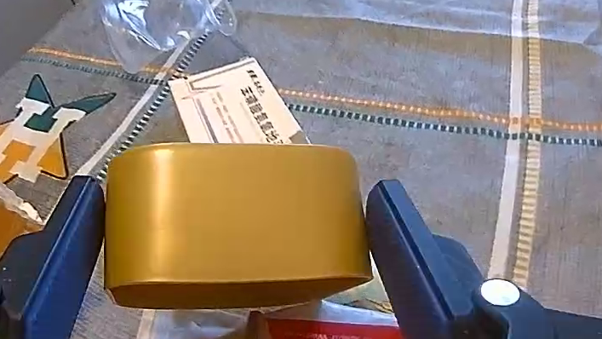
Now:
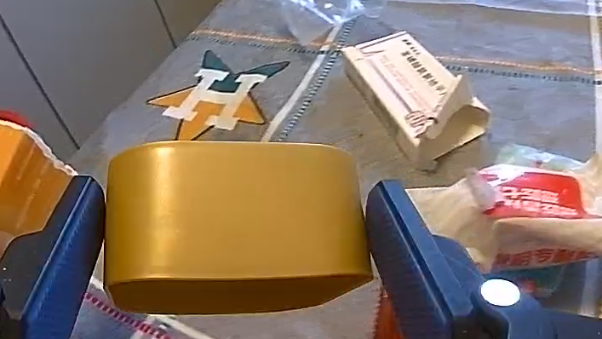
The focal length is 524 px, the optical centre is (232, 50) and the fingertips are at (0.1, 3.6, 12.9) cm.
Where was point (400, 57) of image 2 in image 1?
[238, 96]
